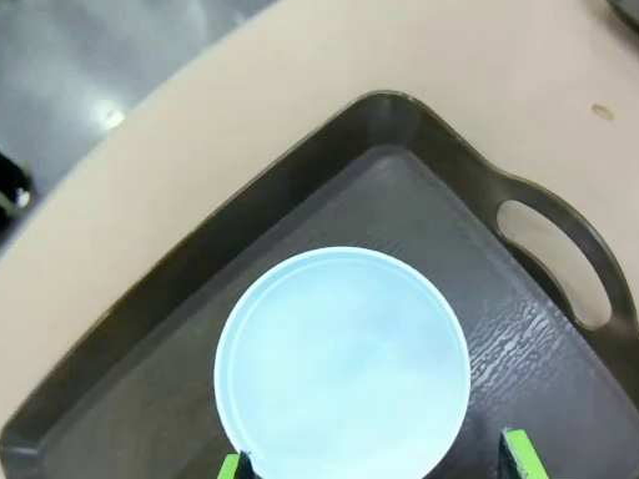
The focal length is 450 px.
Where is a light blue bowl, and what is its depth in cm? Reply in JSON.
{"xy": [342, 361], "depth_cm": 19.9}
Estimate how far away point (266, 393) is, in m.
0.203
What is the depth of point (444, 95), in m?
0.274
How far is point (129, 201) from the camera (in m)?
0.307
